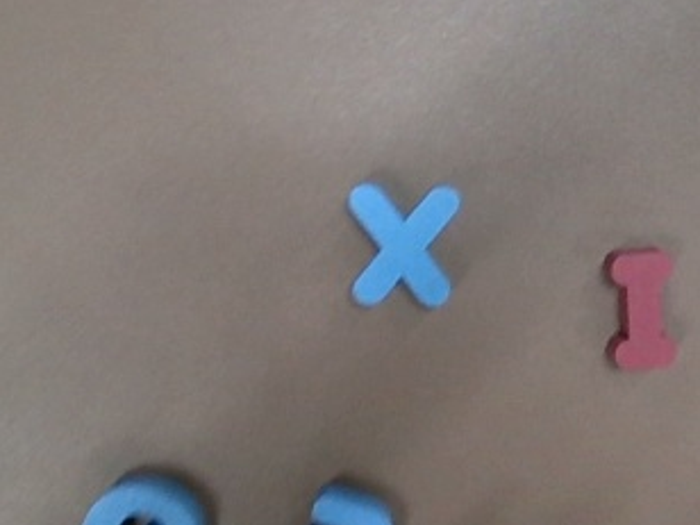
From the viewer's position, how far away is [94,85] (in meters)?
0.23

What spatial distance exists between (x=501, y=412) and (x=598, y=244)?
0.178ft

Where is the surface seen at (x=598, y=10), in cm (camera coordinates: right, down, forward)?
(6.6, -6.6, 22.5)

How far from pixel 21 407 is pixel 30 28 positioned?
10.2 centimetres

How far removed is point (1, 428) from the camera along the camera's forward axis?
251 millimetres

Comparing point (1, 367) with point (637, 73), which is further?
point (1, 367)

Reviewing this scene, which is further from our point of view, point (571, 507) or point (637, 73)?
point (571, 507)

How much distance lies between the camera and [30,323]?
0.25m

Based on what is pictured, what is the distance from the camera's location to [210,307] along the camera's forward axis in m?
0.24

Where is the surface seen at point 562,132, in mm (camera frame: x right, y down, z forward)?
(57, -35, 231)

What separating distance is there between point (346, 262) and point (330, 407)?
4.1 centimetres

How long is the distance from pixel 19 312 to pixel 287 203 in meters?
0.08

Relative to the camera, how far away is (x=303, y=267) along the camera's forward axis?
0.788 ft

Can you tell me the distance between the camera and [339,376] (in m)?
0.24

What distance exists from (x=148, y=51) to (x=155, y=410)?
0.10 meters

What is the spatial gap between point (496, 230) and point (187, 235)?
0.08 meters

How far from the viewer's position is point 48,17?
23.3 centimetres

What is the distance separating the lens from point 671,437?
24.2cm

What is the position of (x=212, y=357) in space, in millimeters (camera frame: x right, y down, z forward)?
(-37, 26, 245)

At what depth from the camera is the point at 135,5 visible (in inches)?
9.11
